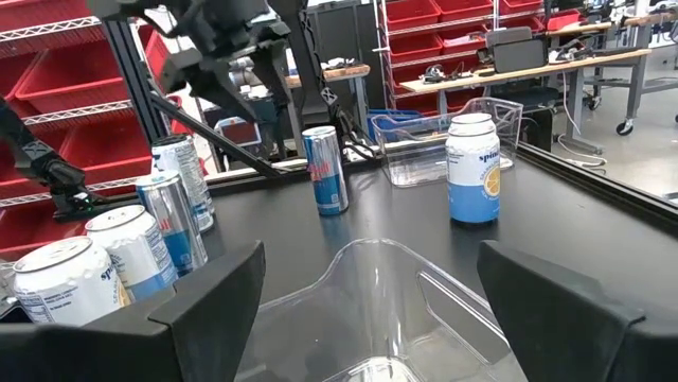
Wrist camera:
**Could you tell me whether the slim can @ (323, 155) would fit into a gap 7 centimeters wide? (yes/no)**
Yes

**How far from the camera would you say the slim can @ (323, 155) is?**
That's 53.5 centimeters.

